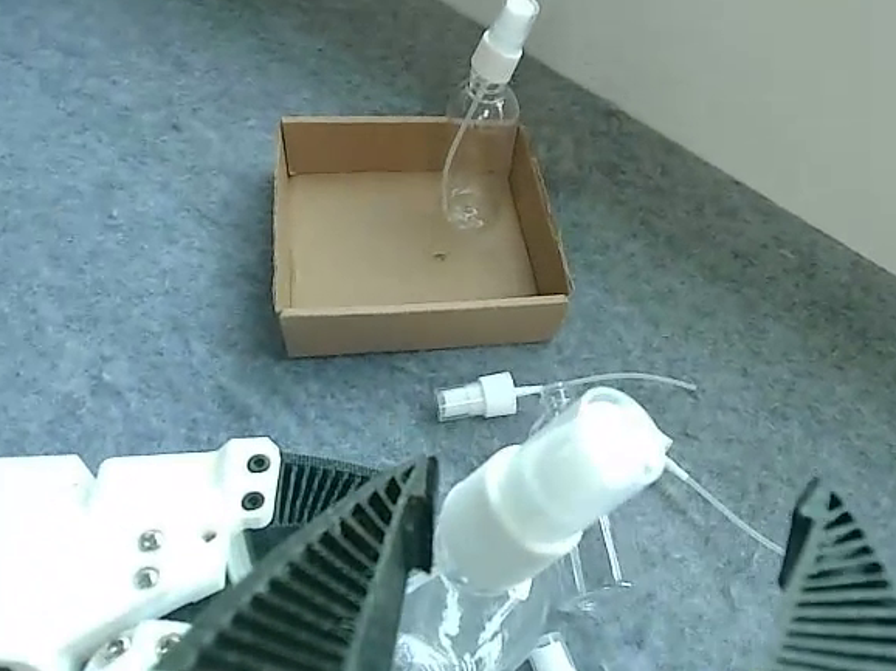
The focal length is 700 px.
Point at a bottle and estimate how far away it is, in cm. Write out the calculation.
Location: (484, 109)
Edge pixels: (449, 101), (518, 114)
Apparent size = sqrt((518 - 449)**2 + (114 - 101)**2) = 70 px
True size ~ 4.0 cm
Depth = focal length * true size / apparent size = 700 * 4.0 / 70 = 40.0 cm
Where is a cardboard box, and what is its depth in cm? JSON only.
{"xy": [374, 273], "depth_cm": 42.2}
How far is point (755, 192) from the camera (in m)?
0.513
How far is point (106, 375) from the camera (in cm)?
36.2
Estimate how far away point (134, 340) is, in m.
0.376
